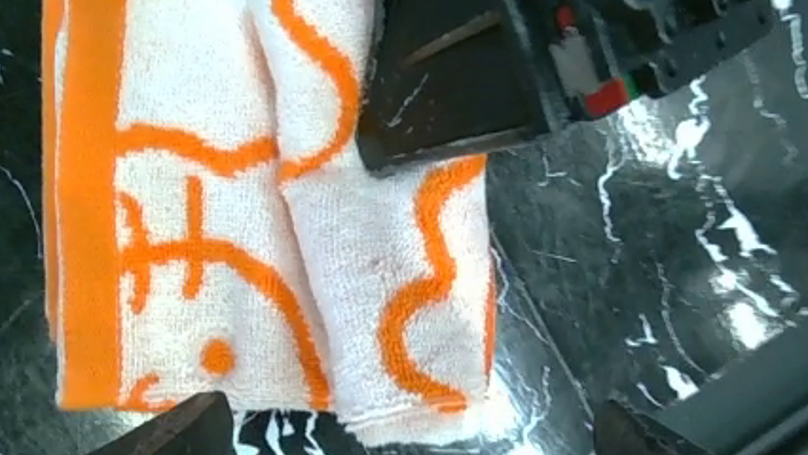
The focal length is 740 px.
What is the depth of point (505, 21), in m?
0.128
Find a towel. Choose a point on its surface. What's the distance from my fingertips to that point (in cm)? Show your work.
Where the fingertips would meet: pixel (412, 423), depth ≈ 14.9 cm
Towel: pixel (226, 253), depth ≈ 21.0 cm
Ahead = object depth - fingertip depth = 21.0 - 14.9 = 6.1 cm
Right of the fingertips ≈ -5.4 cm
Down from the fingertips ≈ -4.0 cm
Distance = √(ahead² + right² + down²) = √(6.1² + (-5.4)² + (-4.0)²) = 9.1 cm
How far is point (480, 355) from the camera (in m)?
0.197
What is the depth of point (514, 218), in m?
0.242
